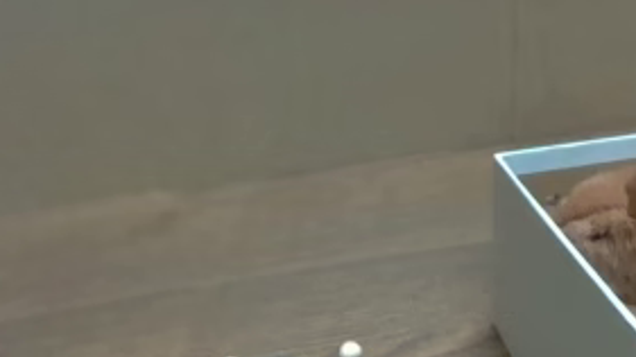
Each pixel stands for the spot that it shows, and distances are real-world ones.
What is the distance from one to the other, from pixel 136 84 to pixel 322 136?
5.72 inches

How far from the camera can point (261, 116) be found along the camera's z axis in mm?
597

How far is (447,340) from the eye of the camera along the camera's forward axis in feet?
1.29

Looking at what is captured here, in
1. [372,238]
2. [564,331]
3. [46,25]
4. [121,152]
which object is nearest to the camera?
[564,331]

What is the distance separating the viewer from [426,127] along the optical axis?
61.5cm

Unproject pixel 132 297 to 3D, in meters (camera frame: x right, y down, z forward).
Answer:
(-0.115, 0.075, 0.473)

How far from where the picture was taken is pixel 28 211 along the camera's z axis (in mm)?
607

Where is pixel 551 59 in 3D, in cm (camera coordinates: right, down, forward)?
(19.4, -9.9, 60.2)

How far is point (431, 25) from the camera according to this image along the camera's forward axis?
1.907 ft

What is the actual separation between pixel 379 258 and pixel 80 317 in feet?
0.61

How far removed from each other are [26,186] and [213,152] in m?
0.14

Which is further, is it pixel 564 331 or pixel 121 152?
pixel 121 152

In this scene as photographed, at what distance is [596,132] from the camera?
63.3 cm

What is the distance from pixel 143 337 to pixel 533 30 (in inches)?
14.99

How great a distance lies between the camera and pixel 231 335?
42.4 cm

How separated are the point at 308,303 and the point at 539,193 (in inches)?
6.20

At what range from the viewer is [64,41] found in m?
0.56

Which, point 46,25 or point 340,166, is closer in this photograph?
point 46,25

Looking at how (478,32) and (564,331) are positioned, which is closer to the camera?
(564,331)

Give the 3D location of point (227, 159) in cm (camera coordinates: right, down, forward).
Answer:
(-7.0, -1.4, 60.8)

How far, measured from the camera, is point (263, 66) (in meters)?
0.58

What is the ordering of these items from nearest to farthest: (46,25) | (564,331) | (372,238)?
(564,331)
(372,238)
(46,25)

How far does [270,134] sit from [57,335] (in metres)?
0.23
